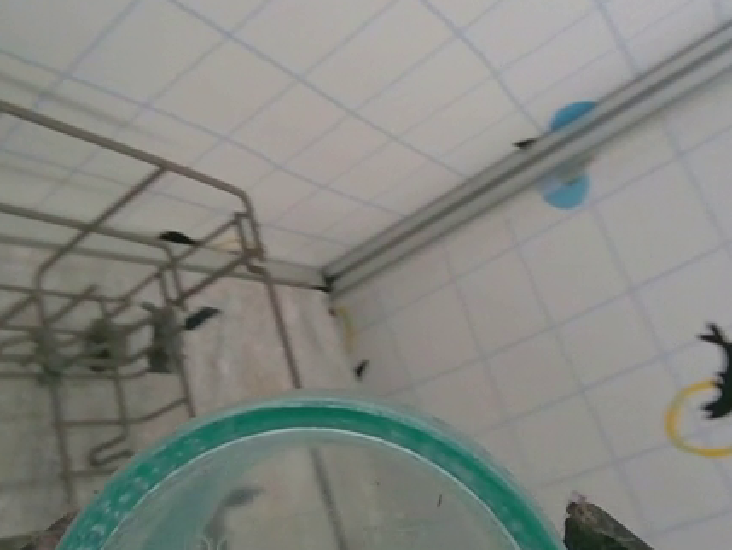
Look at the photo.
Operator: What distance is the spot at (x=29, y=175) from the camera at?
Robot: about 452 millimeters
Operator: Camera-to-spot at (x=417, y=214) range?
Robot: about 744 millimeters
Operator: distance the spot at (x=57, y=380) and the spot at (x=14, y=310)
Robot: about 59 millimeters
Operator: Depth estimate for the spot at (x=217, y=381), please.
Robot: about 537 millimeters
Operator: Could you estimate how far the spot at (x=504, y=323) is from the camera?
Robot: about 712 millimeters
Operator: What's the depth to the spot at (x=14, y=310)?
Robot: about 391 millimeters
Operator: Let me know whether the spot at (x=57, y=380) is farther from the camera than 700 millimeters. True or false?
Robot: false
